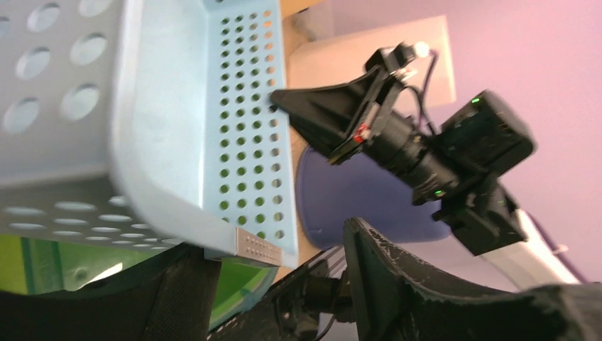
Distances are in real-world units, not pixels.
- Now find how far the spot at x=145, y=296 is from the spot at x=484, y=50.
- 30.8 inches
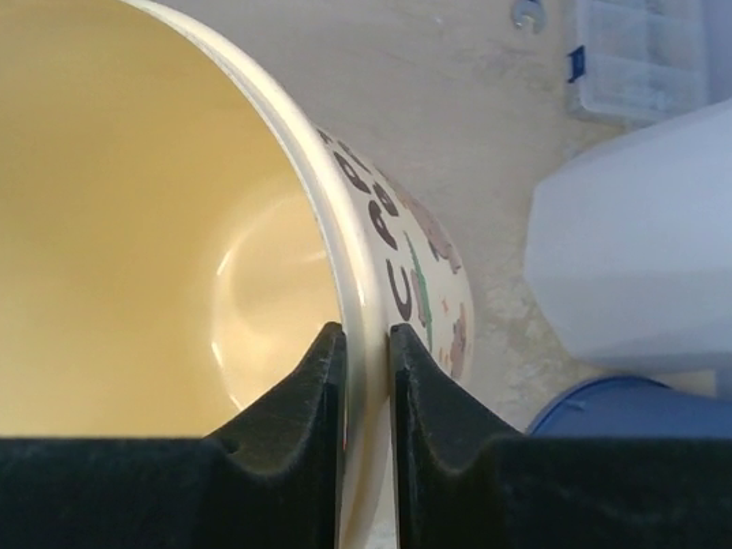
- Now find how far the spot at x=539, y=237 is from the spot at x=620, y=128.
- 6.2 inches
